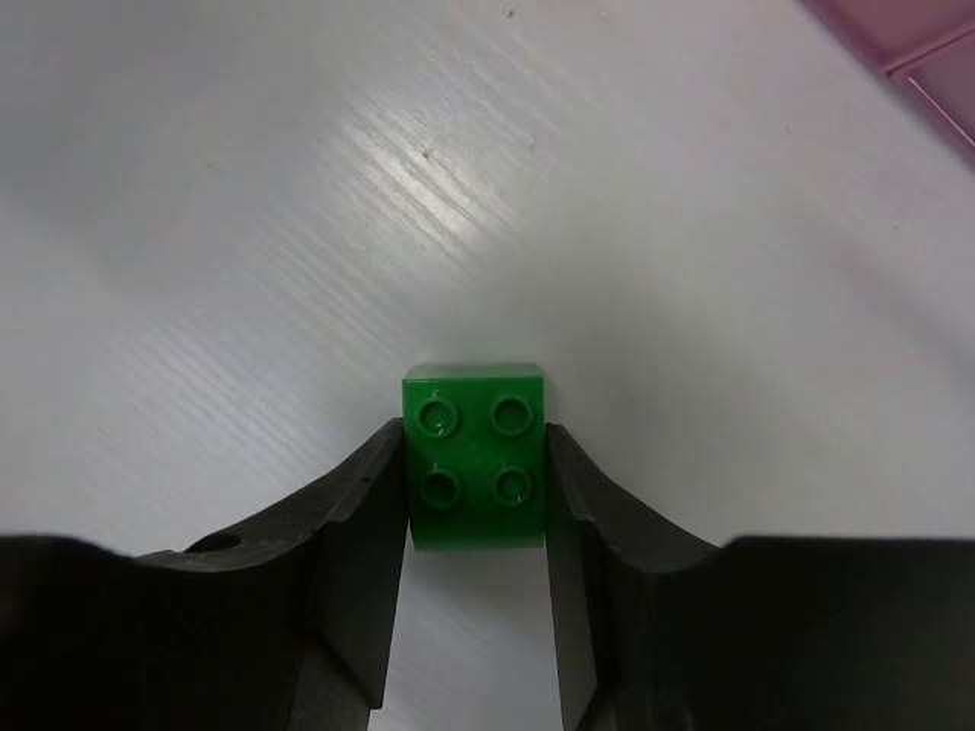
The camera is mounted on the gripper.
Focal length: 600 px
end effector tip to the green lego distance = 18 millimeters
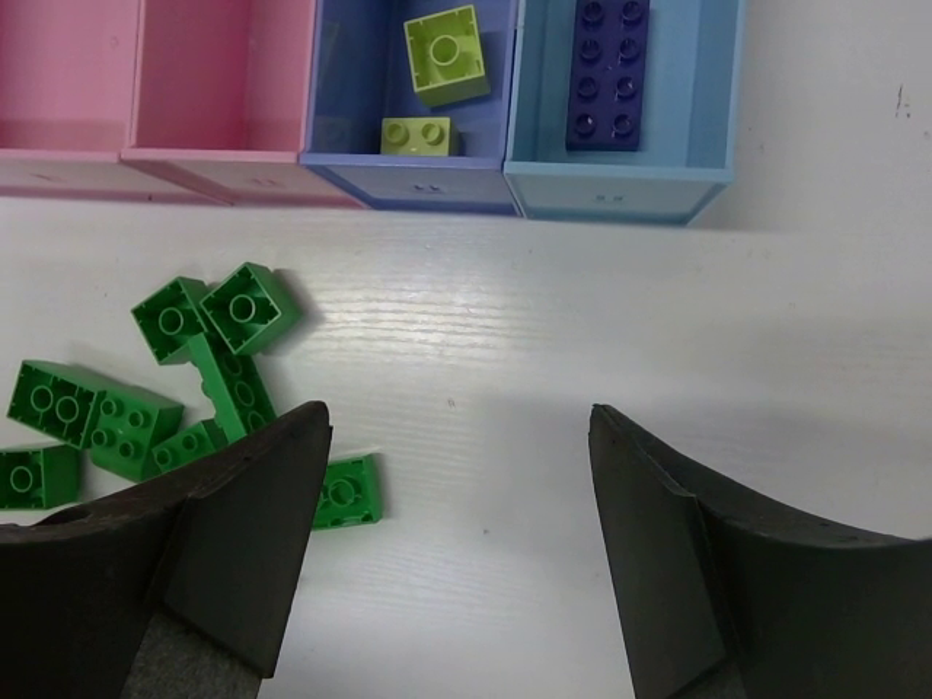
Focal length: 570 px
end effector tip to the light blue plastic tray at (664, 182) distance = 106 millimeters
